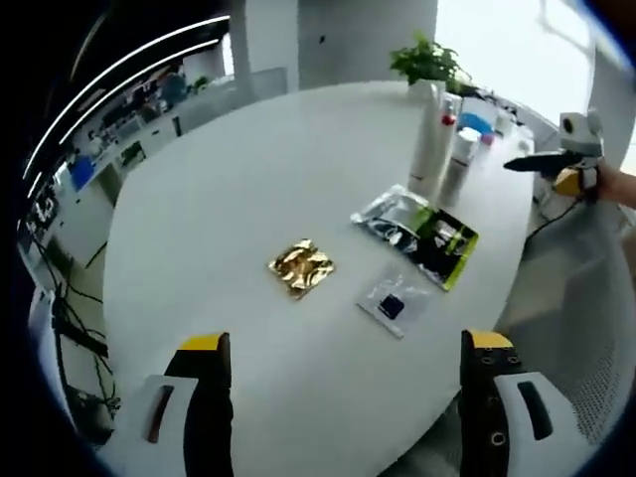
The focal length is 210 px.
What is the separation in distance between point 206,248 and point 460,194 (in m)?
0.432

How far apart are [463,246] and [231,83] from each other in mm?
1290

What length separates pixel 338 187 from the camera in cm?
33.8

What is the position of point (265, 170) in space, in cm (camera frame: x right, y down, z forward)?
(-14.5, -14.7, 38.3)

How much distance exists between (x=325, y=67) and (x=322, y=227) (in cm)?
265.8

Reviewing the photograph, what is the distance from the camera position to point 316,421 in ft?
0.463

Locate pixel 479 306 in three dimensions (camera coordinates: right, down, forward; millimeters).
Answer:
(168, 75, 204)

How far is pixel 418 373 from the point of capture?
0.167 metres

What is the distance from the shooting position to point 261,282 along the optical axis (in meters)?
0.233

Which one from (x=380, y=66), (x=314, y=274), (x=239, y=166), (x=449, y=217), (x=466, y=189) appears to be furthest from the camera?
(x=380, y=66)

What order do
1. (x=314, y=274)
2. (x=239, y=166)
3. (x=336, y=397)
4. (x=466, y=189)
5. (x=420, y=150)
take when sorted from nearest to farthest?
1. (x=336, y=397)
2. (x=314, y=274)
3. (x=420, y=150)
4. (x=466, y=189)
5. (x=239, y=166)

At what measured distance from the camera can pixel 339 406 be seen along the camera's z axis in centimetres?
15.1

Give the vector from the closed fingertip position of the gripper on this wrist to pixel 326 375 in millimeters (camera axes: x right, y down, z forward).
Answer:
(-9, 73, 47)

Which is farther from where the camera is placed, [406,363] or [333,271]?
[333,271]

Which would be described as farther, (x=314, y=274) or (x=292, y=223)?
(x=292, y=223)

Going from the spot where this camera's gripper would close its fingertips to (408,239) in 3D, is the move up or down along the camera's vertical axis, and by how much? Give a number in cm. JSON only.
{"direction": "up", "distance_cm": 5.6}

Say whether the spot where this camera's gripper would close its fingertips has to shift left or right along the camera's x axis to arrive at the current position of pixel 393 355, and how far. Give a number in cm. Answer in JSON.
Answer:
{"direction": "right", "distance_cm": 5.5}

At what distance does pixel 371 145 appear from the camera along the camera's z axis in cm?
43.6

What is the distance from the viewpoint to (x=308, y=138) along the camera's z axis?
1.535ft

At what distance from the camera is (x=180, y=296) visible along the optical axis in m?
0.217

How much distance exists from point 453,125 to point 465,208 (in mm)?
139

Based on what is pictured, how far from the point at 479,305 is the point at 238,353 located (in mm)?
277

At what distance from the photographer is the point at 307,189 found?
0.337 m

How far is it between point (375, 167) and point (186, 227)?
0.361m

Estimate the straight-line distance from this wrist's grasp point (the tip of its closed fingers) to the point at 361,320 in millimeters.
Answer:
89

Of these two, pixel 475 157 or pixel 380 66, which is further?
pixel 380 66

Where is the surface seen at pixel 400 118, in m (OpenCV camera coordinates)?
(0.202, -0.409, 0.577)
